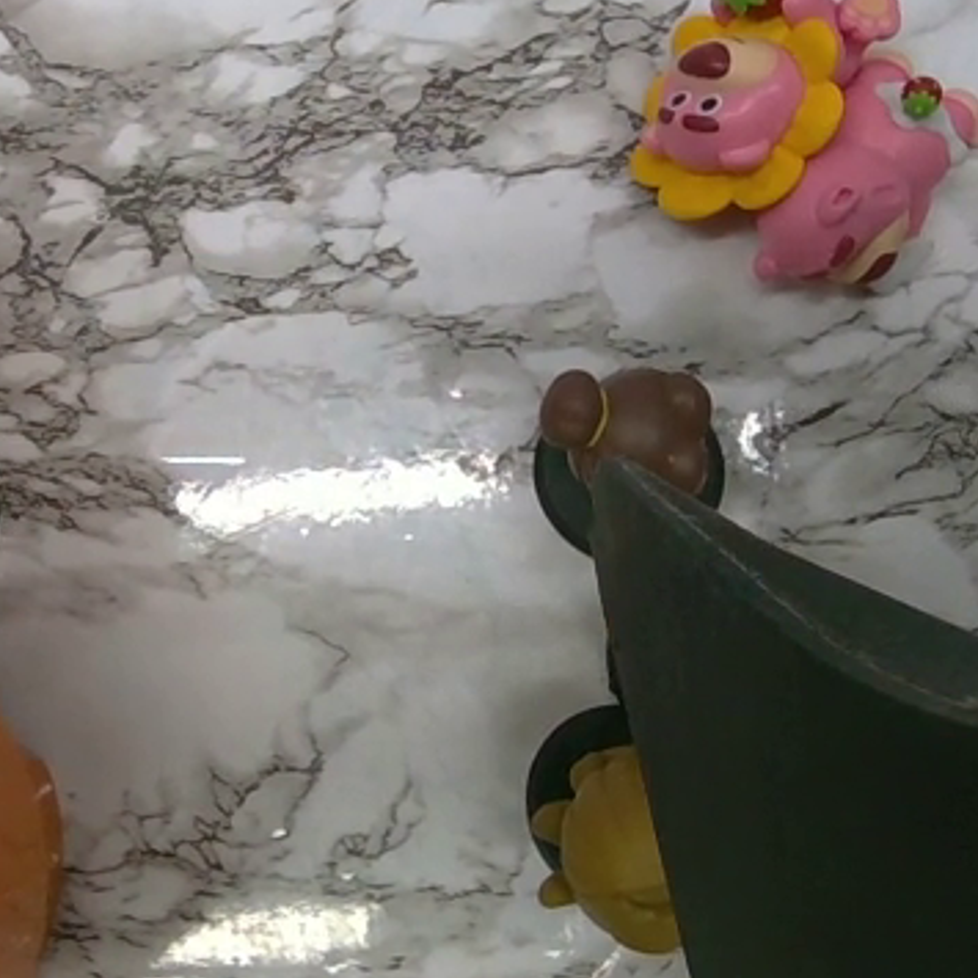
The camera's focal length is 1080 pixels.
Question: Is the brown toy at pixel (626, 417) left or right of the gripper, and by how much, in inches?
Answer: Right 2.7 inches.

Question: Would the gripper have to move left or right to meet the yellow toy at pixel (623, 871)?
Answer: Right.

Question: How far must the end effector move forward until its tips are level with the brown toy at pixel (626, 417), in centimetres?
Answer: 5.4 centimetres.

